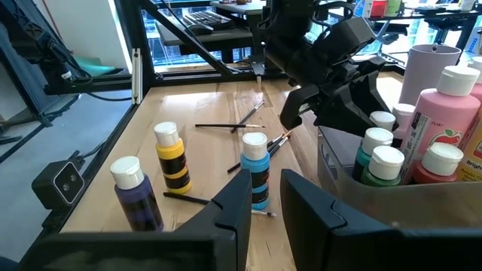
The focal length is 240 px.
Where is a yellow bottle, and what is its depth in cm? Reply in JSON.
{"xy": [169, 146], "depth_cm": 29.6}
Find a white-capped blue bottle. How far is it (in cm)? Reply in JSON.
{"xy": [254, 155], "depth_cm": 26.5}
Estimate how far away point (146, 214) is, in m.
0.26
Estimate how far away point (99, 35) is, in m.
3.23
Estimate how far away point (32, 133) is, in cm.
215.8
